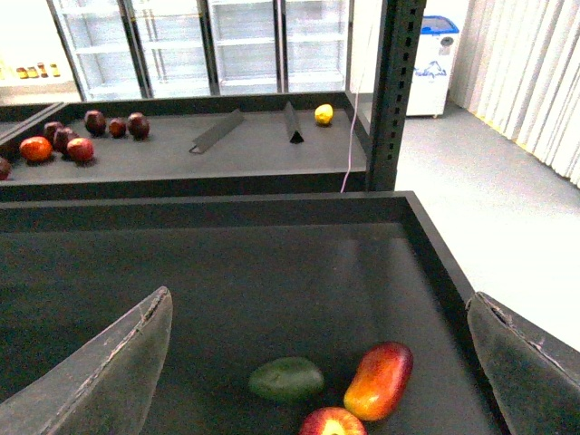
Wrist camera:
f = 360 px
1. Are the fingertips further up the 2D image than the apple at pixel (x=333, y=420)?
yes
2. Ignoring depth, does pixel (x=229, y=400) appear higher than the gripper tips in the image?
no
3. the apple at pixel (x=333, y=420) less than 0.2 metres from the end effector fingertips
no
